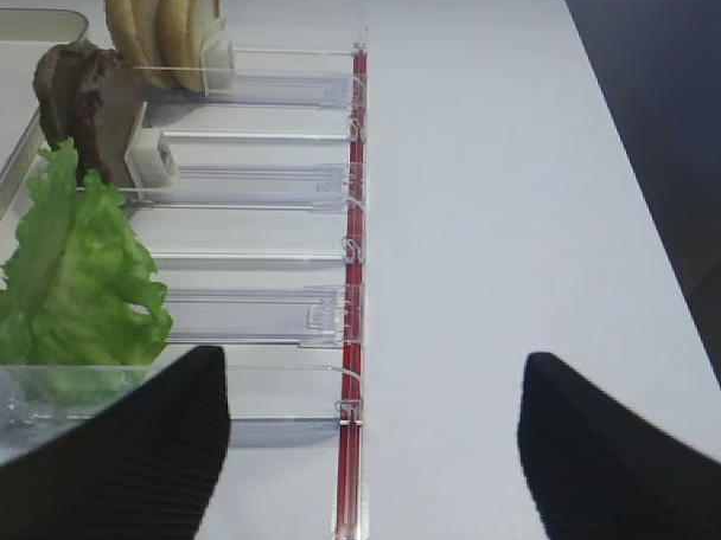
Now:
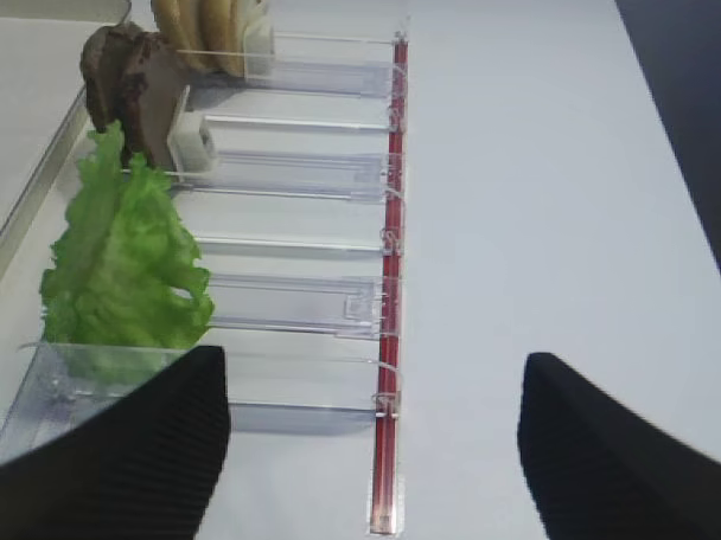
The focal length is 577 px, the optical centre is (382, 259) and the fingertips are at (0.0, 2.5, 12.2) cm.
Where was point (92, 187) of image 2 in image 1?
[44, 205]
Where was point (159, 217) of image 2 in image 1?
[114, 233]
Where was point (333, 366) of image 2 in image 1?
[296, 376]
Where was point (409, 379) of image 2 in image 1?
[373, 386]
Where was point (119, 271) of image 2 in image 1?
[75, 290]
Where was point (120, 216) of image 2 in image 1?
[74, 233]
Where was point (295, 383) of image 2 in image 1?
[258, 395]
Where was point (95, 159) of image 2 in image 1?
[47, 177]
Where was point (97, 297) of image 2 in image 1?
[54, 318]
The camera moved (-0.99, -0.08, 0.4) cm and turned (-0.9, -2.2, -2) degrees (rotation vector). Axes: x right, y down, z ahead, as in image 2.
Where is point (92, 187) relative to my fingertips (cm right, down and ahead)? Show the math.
Same point in image 1: (44, 205)
Lens distortion: small
Corrected for the turn = (44, 205) rotated by (0.9, 2.2, 2) degrees = (75, 186)
Parallax in x = 75 - 92 = -17 px
Pixels from centre = 75 - 382 = -307 px
Depth = (focal length * move right - pixels from centre * move ahead) / parallax = (577 * (-0.99) - (-307) * 0.4) / (-17) = (-571.23 - (-122.8)) / (-17) = -448.43 / (-17) = 26.4 cm
Right of the camera ≈ -13.1 cm
Down from the camera ≈ -3.3 cm
Offset = (right, down, depth) - fingertips = (-13.1, -3.3, 26.4) - (0.0, 2.5, 12.2) = (-13.1, -5.8, 14.2) cm
Would the fingertips close on that exact spot? no
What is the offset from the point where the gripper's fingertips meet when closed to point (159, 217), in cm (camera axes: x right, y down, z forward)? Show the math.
Same point in image 1: (114, 233)
Lens distortion: small
Corrected for the turn = (114, 233) rotated by (0.9, 2.2, 2) degrees = (141, 216)
Parallax in x = 141 - 159 = -18 px
Pixels from centre = 141 - 382 = -241 px
Depth = (focal length * move right - pixels from centre * move ahead) / parallax = (577 * (-0.99) - (-241) * 0.4) / (-18) = (-571.23 - (-96.4)) / (-18) = -474.83 / (-18) = 26.4 cm
Right of the camera = (x - centre x) * depth / focal length = (159 - 382) * 26.4 / 577 = -10.2 cm
Down from the camera = (y - centre y) * depth / focal length = (217 - 259) * 26.4 / 577 = -1.9 cm
Offset = (right, down, depth) - fingertips = (-10.2, -1.9, 26.4) - (0.0, 2.5, 12.2) = (-10.2, -4.4, 14.2) cm
Would the fingertips close on that exact spot? no
